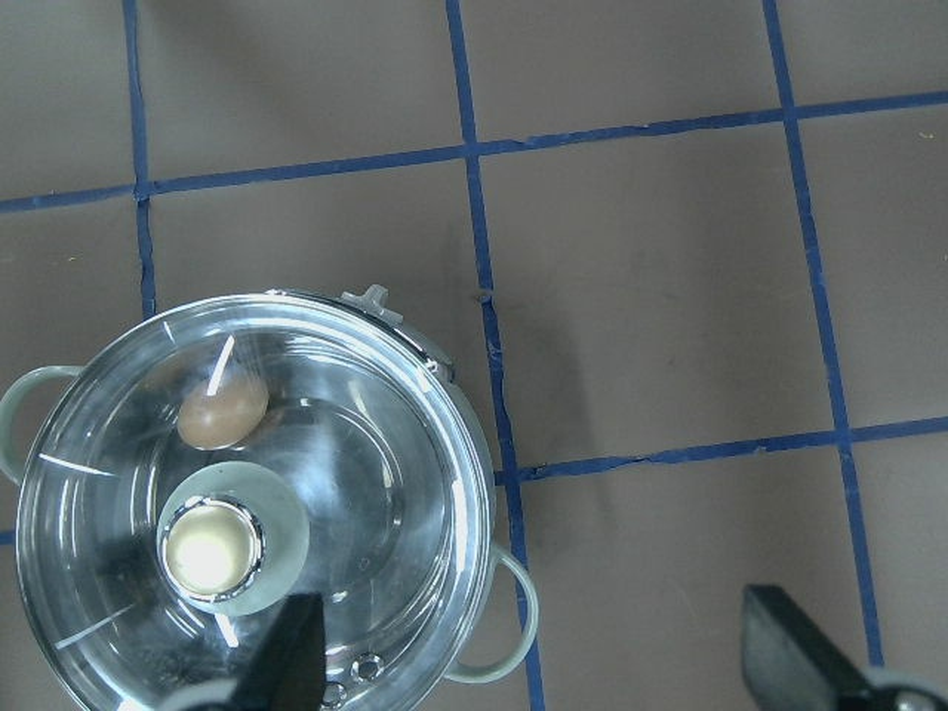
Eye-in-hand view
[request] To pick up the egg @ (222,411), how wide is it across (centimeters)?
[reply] That'd be about 5.6 cm.
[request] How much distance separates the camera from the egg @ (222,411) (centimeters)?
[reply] It's roughly 40.7 cm from the lens.
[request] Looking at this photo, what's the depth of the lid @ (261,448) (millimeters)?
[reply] Close to 429 mm.
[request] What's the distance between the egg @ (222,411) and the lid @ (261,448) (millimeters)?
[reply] Close to 37 mm.
